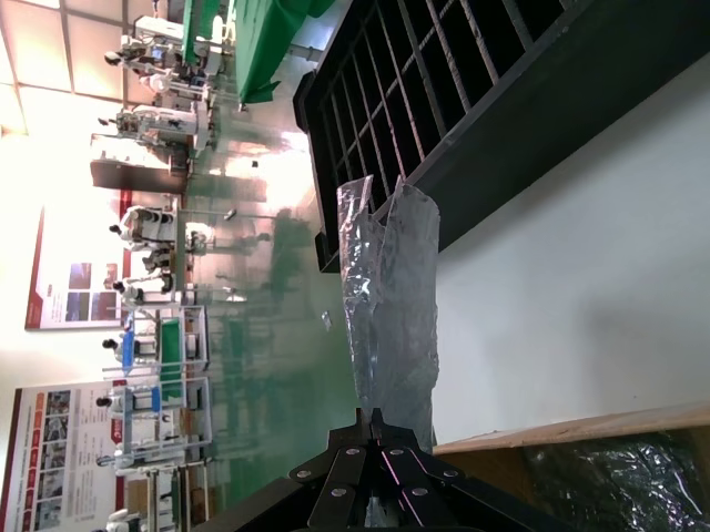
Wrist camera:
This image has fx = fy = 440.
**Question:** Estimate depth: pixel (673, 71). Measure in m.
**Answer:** 0.365 meters, roughly.

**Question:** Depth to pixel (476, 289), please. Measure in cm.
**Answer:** 57.0 centimeters from the camera.

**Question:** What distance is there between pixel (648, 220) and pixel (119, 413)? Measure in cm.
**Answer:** It comes to 662.0 centimeters.

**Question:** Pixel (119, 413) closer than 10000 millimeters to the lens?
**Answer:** Yes

